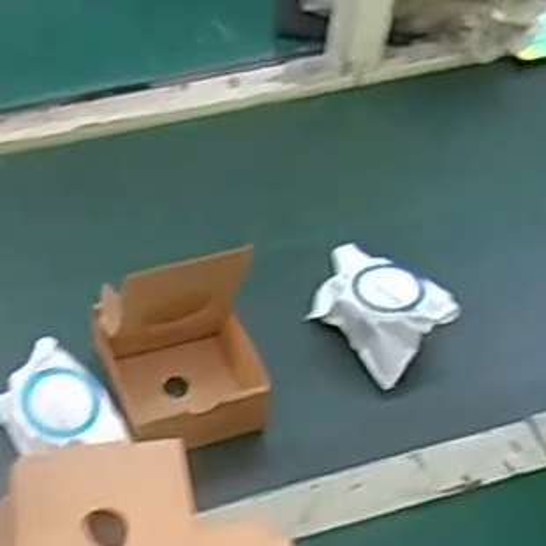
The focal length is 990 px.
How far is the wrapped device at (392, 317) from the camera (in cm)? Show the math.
Opposite edges: (333, 248), (427, 334)
Physical span: about 9.8 cm
Span in pixels = sqrt((427 - 333)^2 + (334 - 248)^2) = 127 px
Depth = focal length * physical span / span in pixels = 990 * 9.8 / 127 = 76.4 cm
